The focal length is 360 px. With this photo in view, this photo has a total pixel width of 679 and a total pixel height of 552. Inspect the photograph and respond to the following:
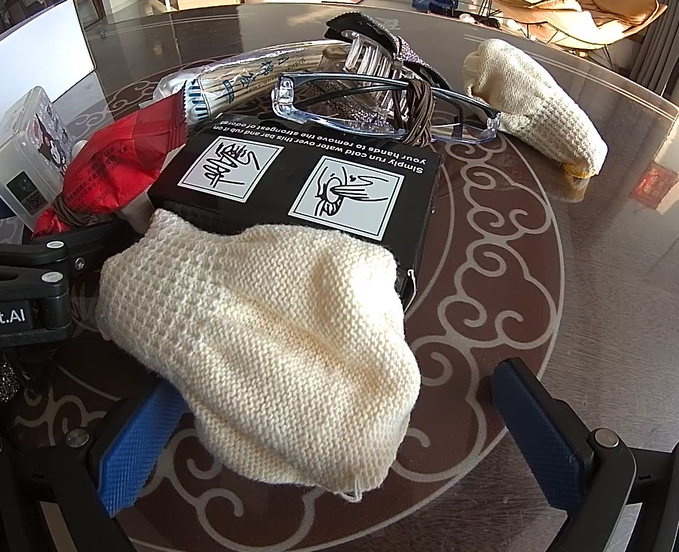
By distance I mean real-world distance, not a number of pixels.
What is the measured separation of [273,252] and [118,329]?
0.172 feet

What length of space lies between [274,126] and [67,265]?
0.097 metres

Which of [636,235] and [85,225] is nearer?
[85,225]

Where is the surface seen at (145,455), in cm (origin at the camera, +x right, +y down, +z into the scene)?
(-5.1, 4.8, 7.6)

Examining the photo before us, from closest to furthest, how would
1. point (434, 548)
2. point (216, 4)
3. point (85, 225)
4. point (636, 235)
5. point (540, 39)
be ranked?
point (434, 548)
point (85, 225)
point (636, 235)
point (540, 39)
point (216, 4)

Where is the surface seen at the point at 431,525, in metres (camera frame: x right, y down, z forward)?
(0.028, 0.077, 0.088)

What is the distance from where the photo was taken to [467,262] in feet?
0.459

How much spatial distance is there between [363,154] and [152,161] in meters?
0.076

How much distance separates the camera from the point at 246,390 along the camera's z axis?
75mm

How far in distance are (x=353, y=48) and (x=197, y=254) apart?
0.111m

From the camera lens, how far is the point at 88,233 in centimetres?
11.3

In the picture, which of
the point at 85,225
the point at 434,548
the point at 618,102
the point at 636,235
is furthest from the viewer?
the point at 618,102

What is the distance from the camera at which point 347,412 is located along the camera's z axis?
2.89 inches

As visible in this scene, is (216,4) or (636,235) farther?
(216,4)

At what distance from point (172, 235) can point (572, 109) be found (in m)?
0.209

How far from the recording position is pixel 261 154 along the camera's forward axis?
0.123 m

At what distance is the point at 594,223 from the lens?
0.154m

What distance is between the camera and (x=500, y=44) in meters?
0.157

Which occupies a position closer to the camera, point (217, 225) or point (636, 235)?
point (217, 225)

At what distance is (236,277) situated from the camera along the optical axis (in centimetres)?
8.4

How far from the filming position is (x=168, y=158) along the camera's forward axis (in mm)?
118

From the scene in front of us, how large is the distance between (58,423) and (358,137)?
16.5 centimetres

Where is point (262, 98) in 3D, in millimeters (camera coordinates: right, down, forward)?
(-41, -94, 170)
